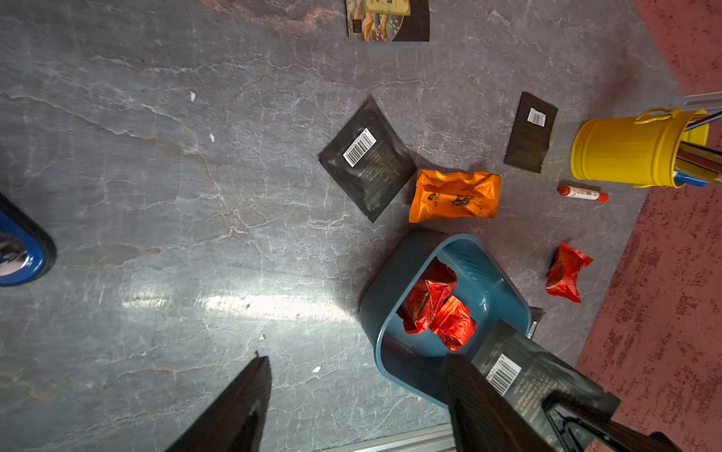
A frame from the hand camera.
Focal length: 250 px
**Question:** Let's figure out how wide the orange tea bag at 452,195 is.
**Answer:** 5.5 cm.

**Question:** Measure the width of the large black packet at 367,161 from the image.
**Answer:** 8.1 cm.

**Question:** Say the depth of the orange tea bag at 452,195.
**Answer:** 28.7 cm.

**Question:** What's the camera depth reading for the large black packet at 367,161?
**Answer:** 26.3 cm.

